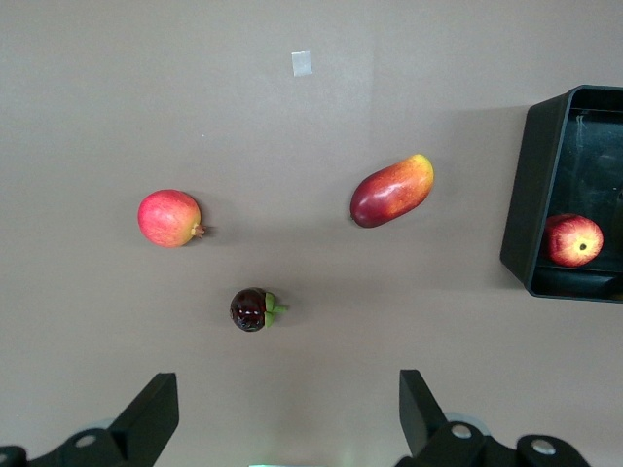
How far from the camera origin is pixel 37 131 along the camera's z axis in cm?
52.0

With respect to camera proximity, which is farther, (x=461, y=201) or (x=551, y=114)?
(x=461, y=201)

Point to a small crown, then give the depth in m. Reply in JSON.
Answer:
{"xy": [169, 218], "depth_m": 0.476}

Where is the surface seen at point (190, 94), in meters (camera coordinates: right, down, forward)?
(-0.166, -0.191, 0.502)

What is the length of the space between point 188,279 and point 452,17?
19.94 inches

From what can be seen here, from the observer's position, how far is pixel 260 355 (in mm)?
595

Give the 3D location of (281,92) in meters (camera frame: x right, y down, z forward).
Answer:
(-0.043, -0.191, 0.496)

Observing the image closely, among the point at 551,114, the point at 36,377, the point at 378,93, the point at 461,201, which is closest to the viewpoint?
the point at 551,114

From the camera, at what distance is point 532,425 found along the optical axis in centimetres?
61.1

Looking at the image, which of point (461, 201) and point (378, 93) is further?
point (461, 201)

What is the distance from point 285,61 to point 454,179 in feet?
0.903

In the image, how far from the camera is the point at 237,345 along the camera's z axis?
0.592 meters

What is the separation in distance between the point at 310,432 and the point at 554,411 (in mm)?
398

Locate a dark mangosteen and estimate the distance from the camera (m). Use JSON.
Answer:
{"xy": [250, 308], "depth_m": 0.520}

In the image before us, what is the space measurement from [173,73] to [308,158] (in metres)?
0.209

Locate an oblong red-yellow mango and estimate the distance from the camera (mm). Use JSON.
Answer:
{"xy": [391, 191], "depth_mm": 469}

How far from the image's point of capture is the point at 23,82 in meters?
0.504

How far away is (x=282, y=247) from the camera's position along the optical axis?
1.802ft

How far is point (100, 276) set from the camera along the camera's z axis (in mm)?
571

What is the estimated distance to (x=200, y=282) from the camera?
56.8cm

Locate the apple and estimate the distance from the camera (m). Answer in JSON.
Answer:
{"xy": [572, 240], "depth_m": 0.473}
